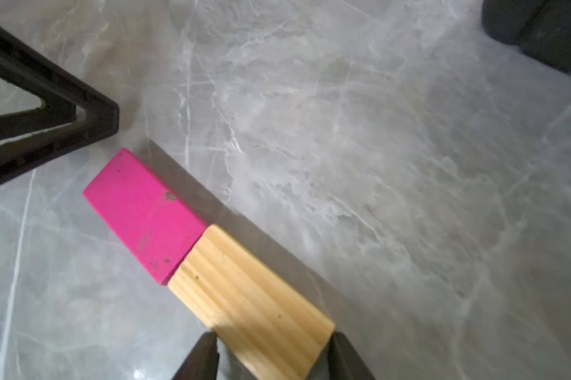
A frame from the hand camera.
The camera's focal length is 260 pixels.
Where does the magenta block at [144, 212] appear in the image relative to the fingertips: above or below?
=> above
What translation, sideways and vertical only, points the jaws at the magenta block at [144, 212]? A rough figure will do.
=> 2 inches to the left, 1 inch up
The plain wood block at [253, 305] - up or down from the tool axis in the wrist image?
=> up
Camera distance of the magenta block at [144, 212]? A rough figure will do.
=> around 4 inches
